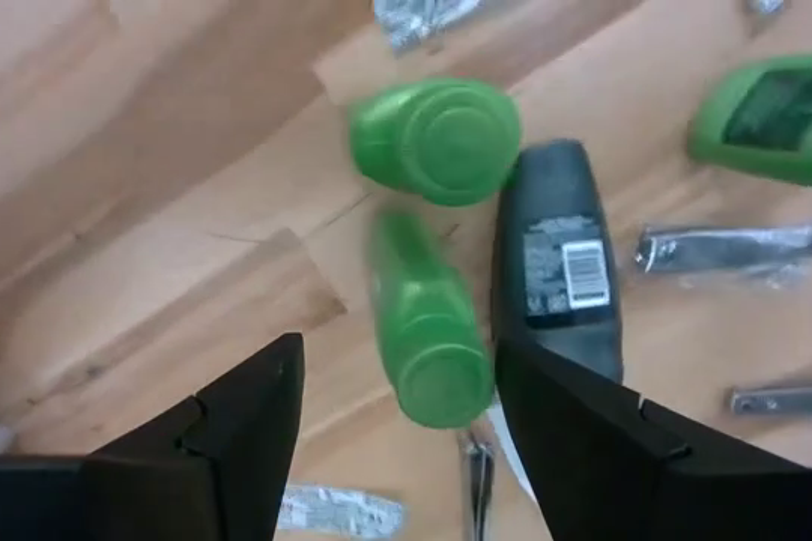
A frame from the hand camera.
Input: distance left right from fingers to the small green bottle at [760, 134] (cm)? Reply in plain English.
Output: About 11.9 centimetres to the right.
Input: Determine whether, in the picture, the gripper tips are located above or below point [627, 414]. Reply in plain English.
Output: In the picture, the gripper tips are above point [627, 414].
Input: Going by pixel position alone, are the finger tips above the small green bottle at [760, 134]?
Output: No.
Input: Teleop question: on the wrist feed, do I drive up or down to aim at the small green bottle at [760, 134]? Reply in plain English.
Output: Move up in the image.
